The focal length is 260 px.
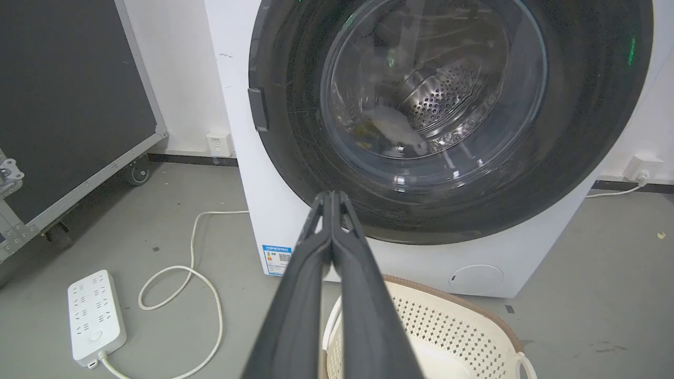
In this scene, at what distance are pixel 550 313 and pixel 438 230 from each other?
0.45m

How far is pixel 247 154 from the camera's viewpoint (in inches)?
17.83

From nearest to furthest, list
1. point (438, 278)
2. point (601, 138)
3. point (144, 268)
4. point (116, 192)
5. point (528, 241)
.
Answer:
1. point (601, 138)
2. point (528, 241)
3. point (438, 278)
4. point (144, 268)
5. point (116, 192)

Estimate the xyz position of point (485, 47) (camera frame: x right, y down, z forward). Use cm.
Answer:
(20.1, -18.4, 34.0)

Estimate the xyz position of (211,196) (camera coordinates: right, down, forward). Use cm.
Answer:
(-48.0, 5.1, 98.9)

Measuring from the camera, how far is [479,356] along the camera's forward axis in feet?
1.54

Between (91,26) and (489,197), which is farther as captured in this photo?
(91,26)

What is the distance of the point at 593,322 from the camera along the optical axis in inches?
22.55

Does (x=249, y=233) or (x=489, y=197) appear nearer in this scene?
(x=489, y=197)

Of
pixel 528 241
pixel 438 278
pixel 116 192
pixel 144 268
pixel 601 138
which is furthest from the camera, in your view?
pixel 116 192

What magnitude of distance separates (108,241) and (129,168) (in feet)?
1.09

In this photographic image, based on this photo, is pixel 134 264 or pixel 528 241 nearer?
pixel 528 241

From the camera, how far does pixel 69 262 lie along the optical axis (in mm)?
732

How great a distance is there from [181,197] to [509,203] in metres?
1.06

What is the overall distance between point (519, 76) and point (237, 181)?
3.249 ft

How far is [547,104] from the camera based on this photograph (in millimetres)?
329

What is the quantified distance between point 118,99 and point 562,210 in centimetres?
126.7

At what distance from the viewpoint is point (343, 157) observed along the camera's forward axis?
443 millimetres

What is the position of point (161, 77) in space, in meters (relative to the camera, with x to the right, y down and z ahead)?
(-0.673, -0.411, 0.974)

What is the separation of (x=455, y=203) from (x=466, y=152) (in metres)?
0.09

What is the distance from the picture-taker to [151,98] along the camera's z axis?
1007mm

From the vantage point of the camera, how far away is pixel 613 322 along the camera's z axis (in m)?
0.57

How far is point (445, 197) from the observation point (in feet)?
1.36
